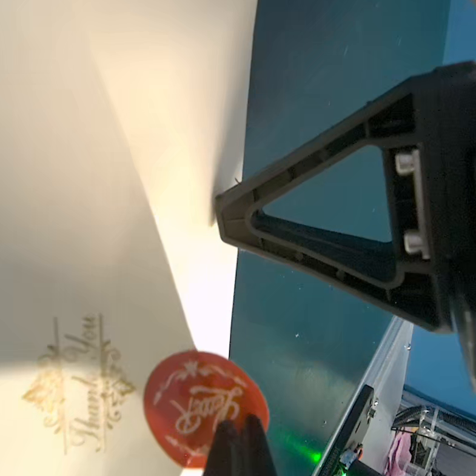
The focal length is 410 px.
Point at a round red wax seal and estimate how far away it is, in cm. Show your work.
Position in the image: (199, 390)
Edge pixels: (153, 432), (246, 375)
Size in the image = sqrt((246 - 153)^2 + (432 - 375)^2) = 109 px
True size ≈ 2.7 cm
Depth = focal length * true size / size in the image = 410 * 2.7 / 109 = 10.2 cm
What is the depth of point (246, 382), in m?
0.10
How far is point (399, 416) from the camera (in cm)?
68.7
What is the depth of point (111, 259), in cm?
11.9
